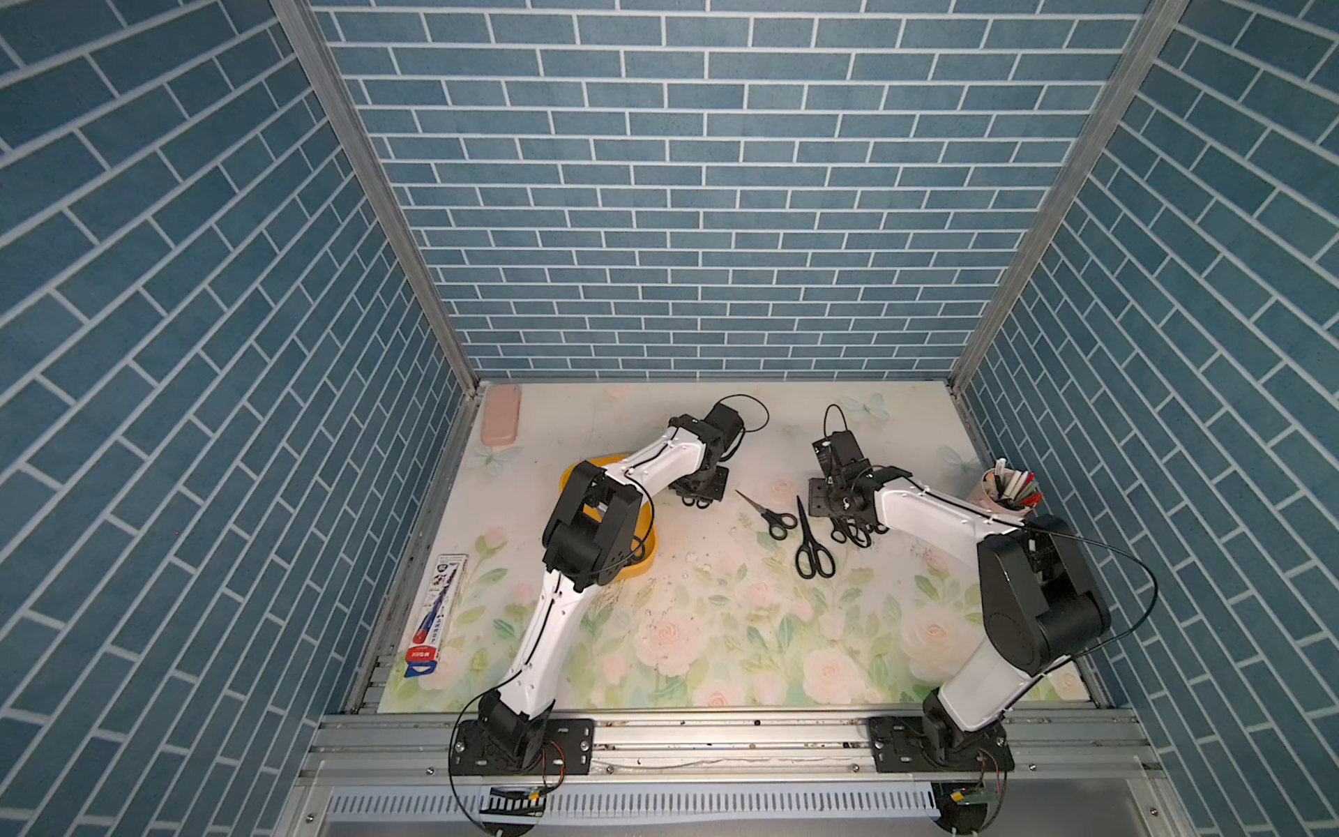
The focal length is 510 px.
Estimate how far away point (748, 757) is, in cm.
74.5
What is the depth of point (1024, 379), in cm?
103.5
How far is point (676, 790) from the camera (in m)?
0.721
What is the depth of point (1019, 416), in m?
1.059
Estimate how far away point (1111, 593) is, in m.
0.823
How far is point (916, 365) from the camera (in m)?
1.247
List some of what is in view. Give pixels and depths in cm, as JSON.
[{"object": "pink pencil case", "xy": [500, 416], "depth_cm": 113.6}, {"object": "aluminium base rail", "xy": [669, 776], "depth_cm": 73.5}]
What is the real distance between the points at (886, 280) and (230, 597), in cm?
117.0
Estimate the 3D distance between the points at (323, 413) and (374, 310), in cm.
22.4
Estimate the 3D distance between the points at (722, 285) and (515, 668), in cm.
78.4
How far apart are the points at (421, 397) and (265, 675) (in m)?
0.552
